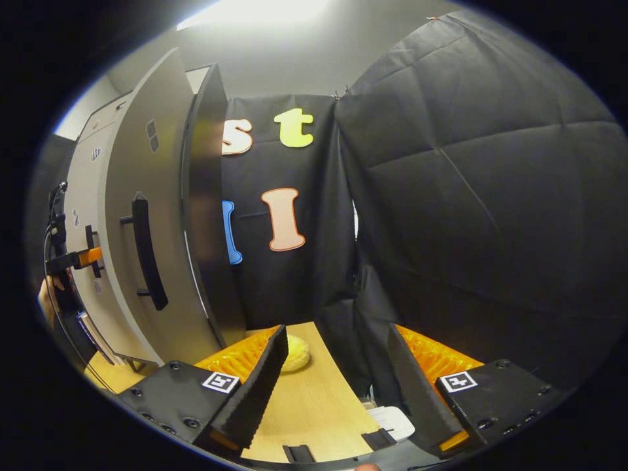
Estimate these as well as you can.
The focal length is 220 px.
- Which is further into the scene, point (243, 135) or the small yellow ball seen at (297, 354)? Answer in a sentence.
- It's point (243, 135).
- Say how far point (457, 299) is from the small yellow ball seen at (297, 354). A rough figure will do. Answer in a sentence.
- That's roughly 532 mm.
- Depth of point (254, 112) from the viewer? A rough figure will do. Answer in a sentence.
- It's 962 mm away.
